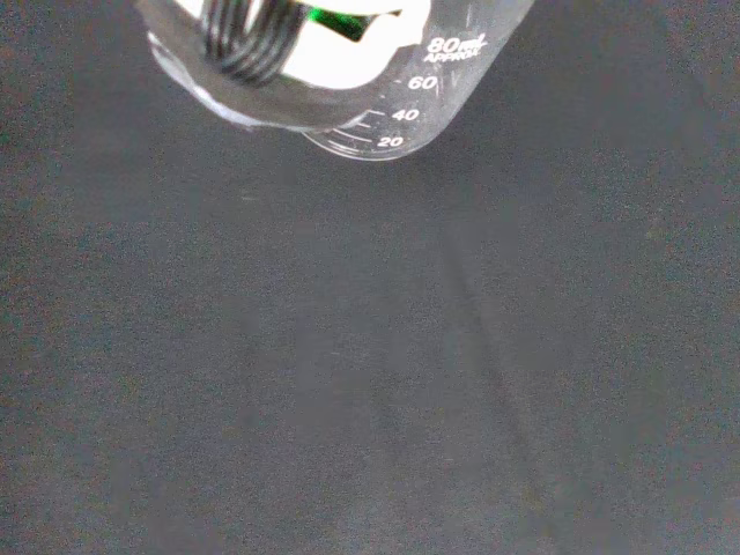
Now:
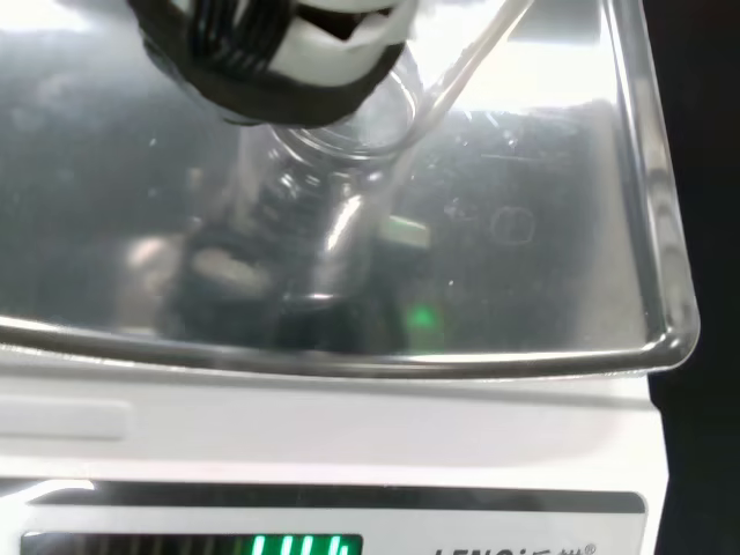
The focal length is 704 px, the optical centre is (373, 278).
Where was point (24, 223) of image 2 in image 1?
out of view
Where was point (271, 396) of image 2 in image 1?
out of view
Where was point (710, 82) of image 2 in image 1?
out of view
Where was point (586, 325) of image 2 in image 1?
out of view
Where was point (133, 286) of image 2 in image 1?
out of view
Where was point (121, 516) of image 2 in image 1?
out of view
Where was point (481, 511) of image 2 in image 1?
out of view
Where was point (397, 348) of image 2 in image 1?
out of view
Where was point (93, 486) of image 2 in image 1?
out of view
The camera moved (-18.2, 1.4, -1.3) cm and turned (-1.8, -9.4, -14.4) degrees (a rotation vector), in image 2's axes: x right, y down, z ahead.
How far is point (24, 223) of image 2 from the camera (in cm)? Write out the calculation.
Match in image 1: out of view, so can't triangulate
Estimated depth ≈ 15.7 cm
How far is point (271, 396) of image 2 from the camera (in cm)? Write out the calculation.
Match in image 1: out of view, so can't triangulate
Estimated depth ≈ 17.2 cm
